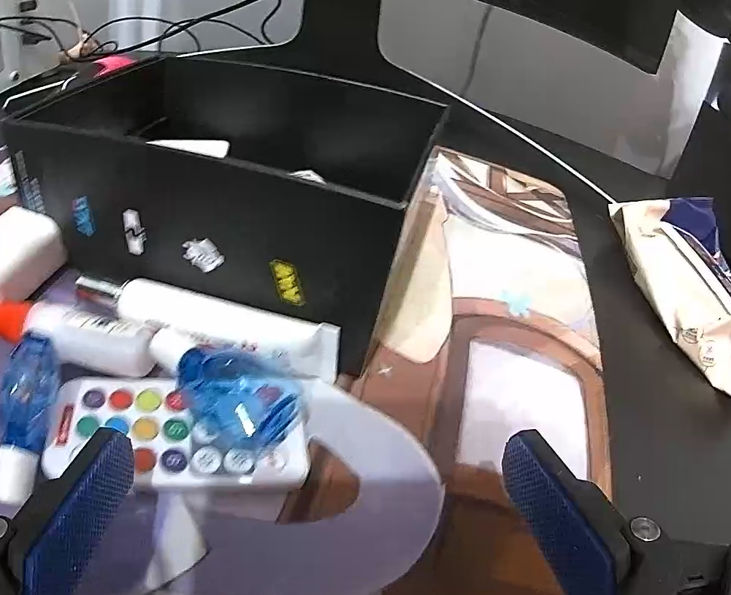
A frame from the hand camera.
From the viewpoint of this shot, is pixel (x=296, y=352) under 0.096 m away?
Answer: No
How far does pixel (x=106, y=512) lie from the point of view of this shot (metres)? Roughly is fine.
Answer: 0.08
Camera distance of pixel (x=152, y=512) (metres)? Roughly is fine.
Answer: 0.11
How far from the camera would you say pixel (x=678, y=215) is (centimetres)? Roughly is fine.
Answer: 27
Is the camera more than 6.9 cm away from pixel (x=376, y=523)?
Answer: Yes
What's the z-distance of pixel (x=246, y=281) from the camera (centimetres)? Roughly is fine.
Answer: 15
